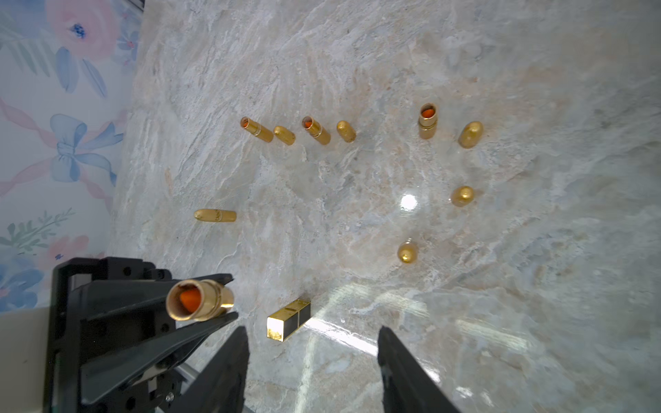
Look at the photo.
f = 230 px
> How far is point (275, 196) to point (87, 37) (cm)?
60.4 cm
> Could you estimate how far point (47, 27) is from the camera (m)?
0.478 m
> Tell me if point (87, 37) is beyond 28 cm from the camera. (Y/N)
Y
